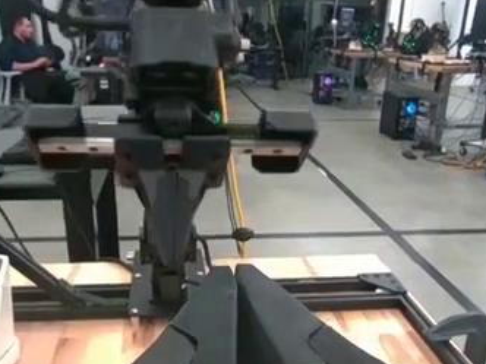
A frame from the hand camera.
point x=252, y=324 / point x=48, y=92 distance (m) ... 4.89
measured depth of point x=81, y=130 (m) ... 0.29
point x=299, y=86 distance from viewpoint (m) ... 7.05
